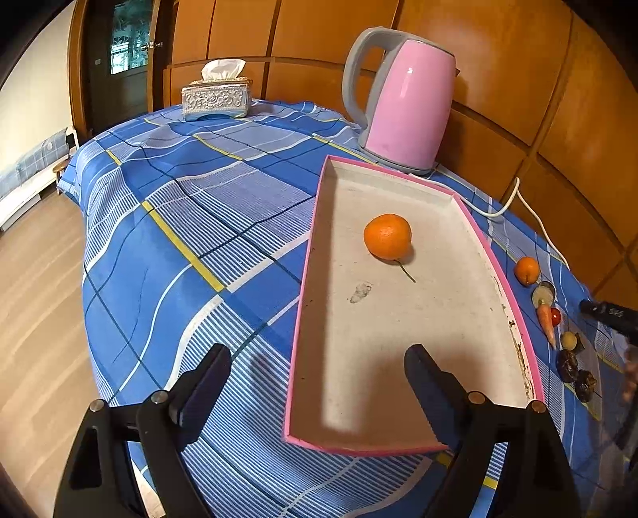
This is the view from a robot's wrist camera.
What's the minimum gripper opening that fits around the orange at (388, 232)?
a) 3.9 cm
b) 7.8 cm
a
How far is the pink-rimmed tray from me, looking through this camera?
a) 12.4 cm
b) 25.3 cm
c) 6.1 cm
a
